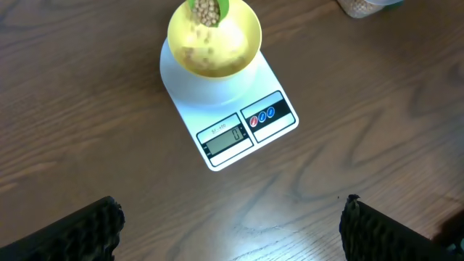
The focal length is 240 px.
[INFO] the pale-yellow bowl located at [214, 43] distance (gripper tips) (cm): 28.8
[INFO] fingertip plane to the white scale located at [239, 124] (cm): 24.2
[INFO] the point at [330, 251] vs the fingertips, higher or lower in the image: lower
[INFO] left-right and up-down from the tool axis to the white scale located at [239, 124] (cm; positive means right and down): (0.8, 7.1)
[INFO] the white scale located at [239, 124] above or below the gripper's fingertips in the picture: above
